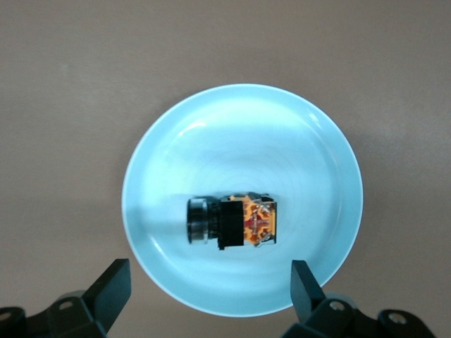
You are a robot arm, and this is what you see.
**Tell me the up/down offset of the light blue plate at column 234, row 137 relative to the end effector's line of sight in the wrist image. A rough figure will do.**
8 cm up

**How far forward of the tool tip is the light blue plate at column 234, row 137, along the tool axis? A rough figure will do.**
Around 6 cm

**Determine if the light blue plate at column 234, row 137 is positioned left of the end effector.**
No

